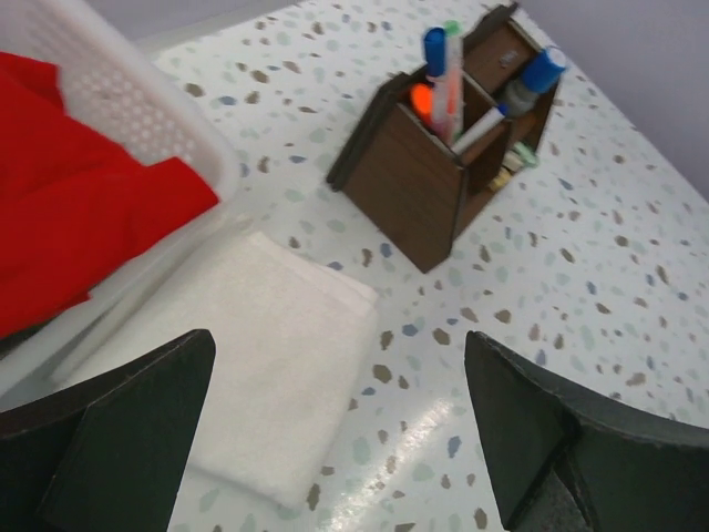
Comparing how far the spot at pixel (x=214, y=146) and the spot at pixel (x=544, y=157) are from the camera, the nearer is the spot at pixel (x=214, y=146).
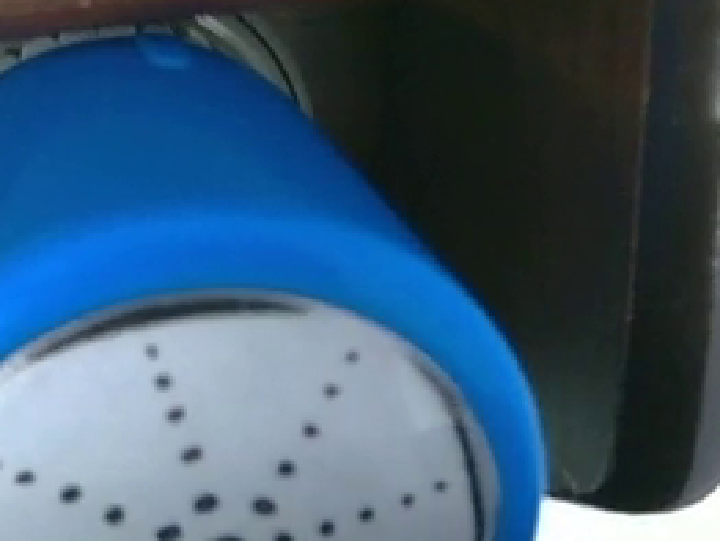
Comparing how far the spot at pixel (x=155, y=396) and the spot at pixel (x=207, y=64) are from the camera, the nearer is the spot at pixel (x=155, y=396).
